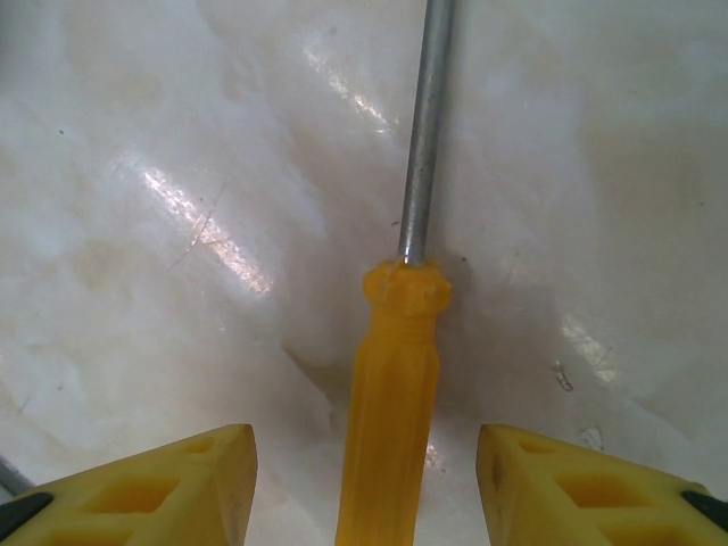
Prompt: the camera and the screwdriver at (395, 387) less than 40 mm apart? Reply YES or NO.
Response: NO

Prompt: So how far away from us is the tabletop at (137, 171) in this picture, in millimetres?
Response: Approx. 101 mm

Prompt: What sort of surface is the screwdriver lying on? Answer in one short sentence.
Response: It is lying on a smooth, shiny, pale surface with some scratches and marks.

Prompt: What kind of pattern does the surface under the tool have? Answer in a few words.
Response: A cloudy, marble-like pattern

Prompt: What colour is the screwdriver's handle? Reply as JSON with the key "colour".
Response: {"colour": "yellow-orange"}

